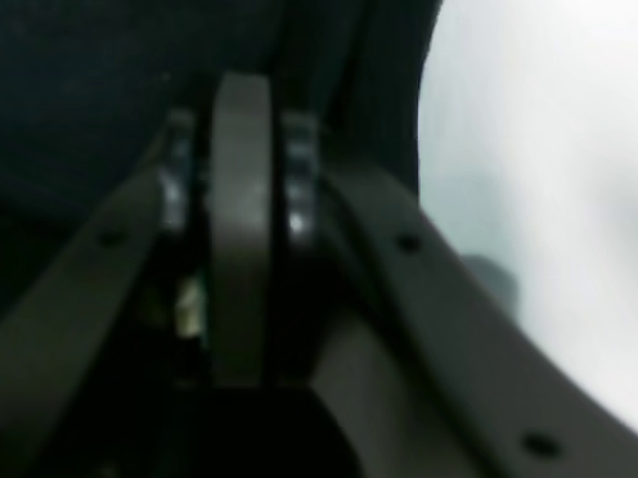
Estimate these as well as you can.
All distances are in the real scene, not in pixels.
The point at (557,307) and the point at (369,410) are 0.116 metres apart.
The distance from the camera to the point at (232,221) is 0.091 metres.
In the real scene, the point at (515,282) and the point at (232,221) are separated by 0.110 metres, point to point.
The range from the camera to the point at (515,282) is 0.182 metres.
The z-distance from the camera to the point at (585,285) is 0.183 metres.
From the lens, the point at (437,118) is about 0.175 metres away.
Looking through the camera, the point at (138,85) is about 0.154 metres away.
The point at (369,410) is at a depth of 0.081 metres.
